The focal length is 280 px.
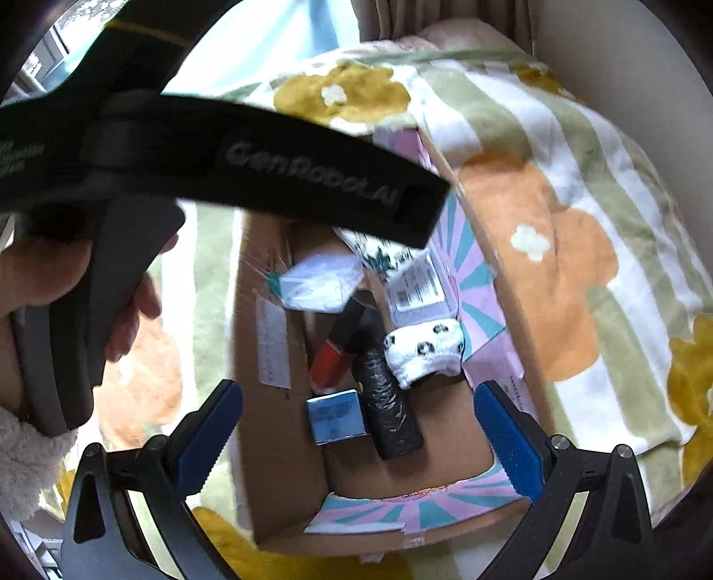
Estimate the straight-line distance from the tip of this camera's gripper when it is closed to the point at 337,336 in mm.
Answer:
83

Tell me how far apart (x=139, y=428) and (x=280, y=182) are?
15.49 inches

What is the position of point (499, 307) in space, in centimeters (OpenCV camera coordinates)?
(8.5, 0.0, 14.8)

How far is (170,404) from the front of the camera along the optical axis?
0.262 metres

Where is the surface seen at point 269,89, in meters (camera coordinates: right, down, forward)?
(-0.181, -0.451, 0.417)

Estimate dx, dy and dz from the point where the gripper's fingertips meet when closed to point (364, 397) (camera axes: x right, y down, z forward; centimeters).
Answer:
(0.5, 3.3, 7.4)

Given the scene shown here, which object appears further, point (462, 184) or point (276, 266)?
point (462, 184)

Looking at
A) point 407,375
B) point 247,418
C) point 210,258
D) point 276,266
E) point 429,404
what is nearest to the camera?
point 247,418

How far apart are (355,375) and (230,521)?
193mm

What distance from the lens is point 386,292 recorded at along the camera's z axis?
9.00 inches

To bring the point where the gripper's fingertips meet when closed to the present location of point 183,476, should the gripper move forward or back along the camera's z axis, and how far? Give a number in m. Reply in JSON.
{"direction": "back", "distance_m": 0.072}

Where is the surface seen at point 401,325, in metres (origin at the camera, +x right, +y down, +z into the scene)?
(0.036, 0.015, 0.218)

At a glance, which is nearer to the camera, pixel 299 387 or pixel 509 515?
pixel 509 515

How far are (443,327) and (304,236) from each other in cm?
18.5

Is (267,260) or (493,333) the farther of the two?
(267,260)

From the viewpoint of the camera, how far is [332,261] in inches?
10.03

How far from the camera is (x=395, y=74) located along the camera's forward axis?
1.140ft

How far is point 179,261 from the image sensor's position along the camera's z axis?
13.17 inches

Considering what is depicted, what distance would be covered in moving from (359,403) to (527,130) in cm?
38.4

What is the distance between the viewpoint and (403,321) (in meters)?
0.218

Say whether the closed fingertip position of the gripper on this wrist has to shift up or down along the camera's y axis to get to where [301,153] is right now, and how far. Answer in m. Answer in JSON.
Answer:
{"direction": "up", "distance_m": 0.066}

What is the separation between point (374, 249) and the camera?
216 millimetres

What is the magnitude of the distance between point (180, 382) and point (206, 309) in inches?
3.75

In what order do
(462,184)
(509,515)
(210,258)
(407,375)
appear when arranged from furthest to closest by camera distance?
(210,258)
(462,184)
(407,375)
(509,515)

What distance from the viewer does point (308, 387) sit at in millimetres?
213

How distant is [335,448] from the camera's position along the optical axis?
0.204 meters

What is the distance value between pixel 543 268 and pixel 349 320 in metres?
0.204
